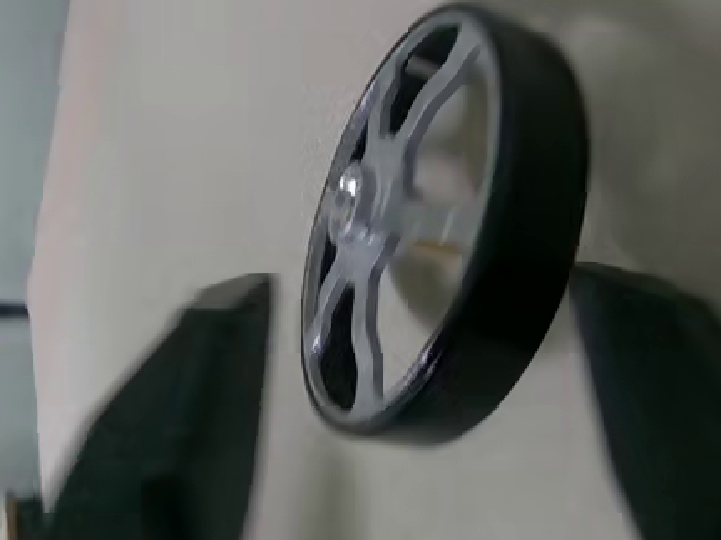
<question>From where this photo was taken, how far away is the spoked rotor @ (445, 219)? Tell me briefly.</question>
<answer>About 4.4 in from the camera.</answer>
<question>is the camera less than 5 in away from pixel (405, 514)</question>
<answer>Nope.</answer>
<question>Can you estimate how far pixel (236, 333) is from the spoked rotor @ (445, 219)? Answer in a sentence.</question>
<answer>That's roughly 1.8 in.</answer>
<question>Camera distance of pixel (335, 465)? Tell me briefly.</question>
<answer>About 8.2 in from the camera.</answer>
<question>For this image, determine the depth of pixel (203, 387). Tell me briefly.</question>
<answer>Approximately 2.8 in.</answer>
<question>What's the distance from my viewpoint to pixel (236, 333)? Answer in a sentence.</question>
<answer>The depth is 3.2 in.</answer>
